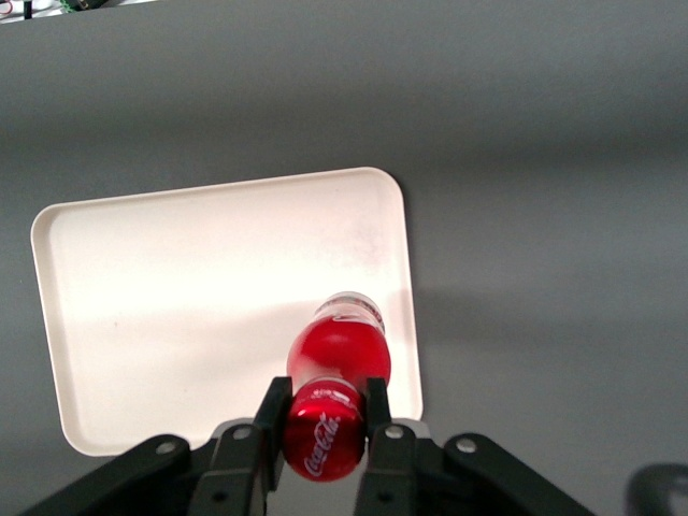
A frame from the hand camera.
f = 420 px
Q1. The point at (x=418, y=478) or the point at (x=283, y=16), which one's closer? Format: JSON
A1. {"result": "point at (x=418, y=478)"}

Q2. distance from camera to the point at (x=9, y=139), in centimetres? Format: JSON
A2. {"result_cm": 41.6}

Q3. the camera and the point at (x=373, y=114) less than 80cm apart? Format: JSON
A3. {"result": true}

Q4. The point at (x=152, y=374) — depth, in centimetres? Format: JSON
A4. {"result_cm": 42.7}

